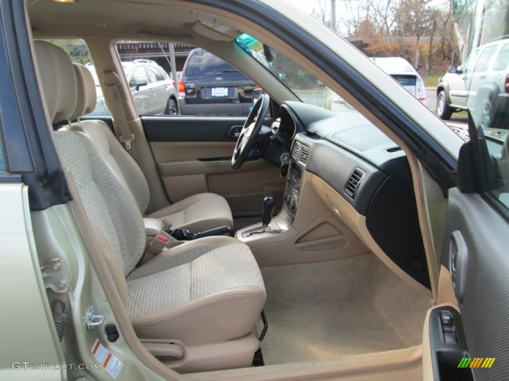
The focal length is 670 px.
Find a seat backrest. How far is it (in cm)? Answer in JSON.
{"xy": [91, 166], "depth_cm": 223.8}
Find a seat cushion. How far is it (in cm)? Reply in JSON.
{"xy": [197, 292], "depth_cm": 206.3}
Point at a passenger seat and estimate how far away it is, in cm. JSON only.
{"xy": [176, 277], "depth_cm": 220.1}
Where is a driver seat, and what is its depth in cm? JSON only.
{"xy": [133, 174], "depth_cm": 299.2}
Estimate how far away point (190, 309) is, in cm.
197.6
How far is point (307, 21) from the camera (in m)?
1.79
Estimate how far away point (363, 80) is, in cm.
178.8
